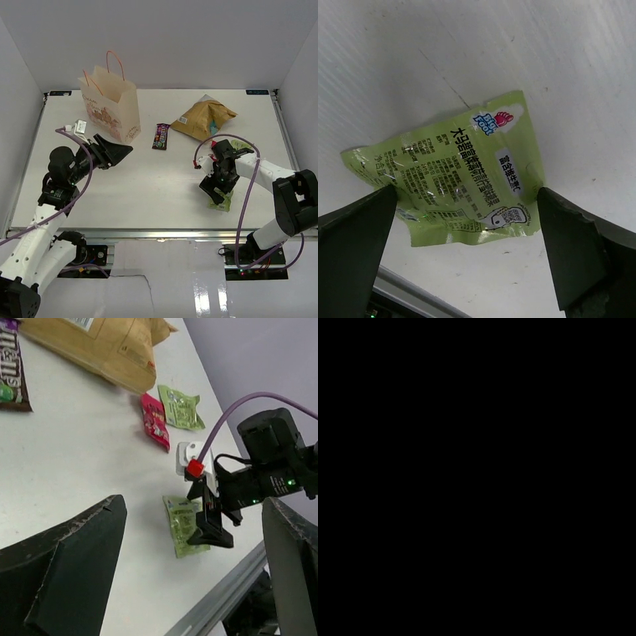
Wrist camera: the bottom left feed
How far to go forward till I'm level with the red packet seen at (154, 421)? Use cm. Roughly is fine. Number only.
34
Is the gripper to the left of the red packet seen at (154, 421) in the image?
no
